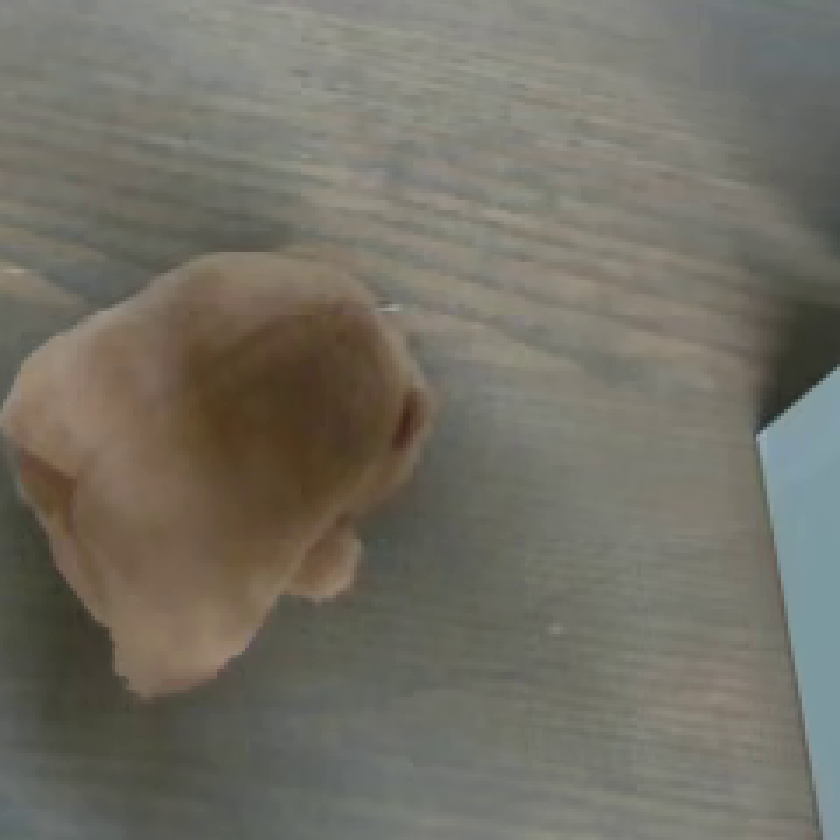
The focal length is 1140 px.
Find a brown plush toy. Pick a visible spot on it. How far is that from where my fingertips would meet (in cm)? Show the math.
Where the fingertips would meet: at (295, 676), depth ≈ 9.5 cm
Brown plush toy: at (218, 414), depth ≈ 25.5 cm
Ahead = object depth - fingertip depth = 25.5 - 9.5 = 16.0 cm
Right of the fingertips ≈ -1.9 cm
Down from the fingertips ≈ -0.2 cm
Distance = sqrt(ahead^2 + right^2 + down^2) = sqrt(16.0^2 + (-1.9)^2 + (-0.2)^2) = 16.1 cm
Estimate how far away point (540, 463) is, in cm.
34.9
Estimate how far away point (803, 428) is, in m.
0.338
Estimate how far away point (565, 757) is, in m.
0.305
